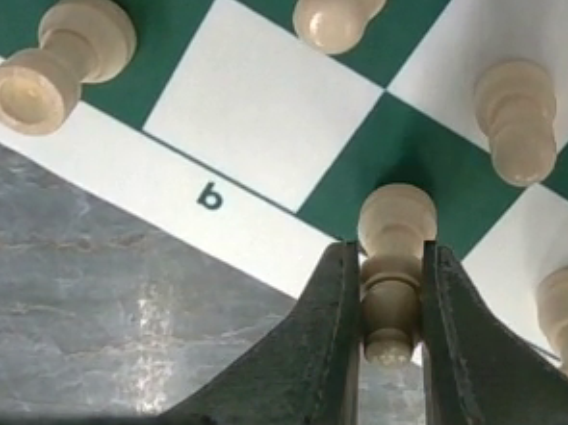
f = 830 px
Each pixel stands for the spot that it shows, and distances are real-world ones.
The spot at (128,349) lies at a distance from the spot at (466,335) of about 14 cm.
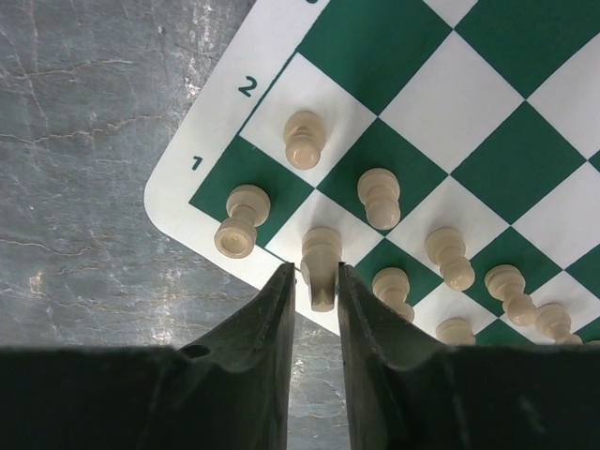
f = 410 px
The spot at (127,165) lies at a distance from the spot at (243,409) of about 13 cm.
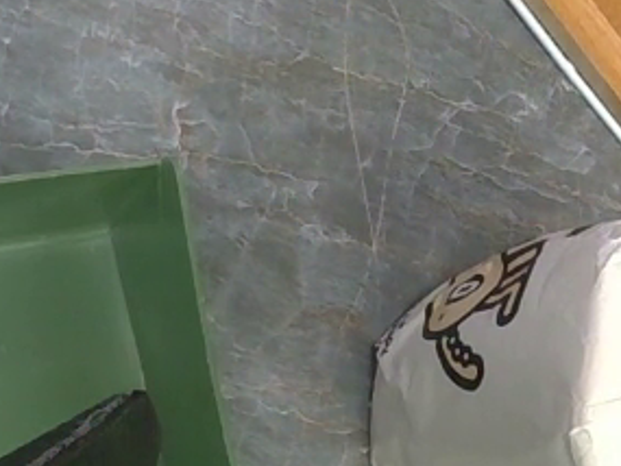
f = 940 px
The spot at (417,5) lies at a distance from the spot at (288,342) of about 13 cm.
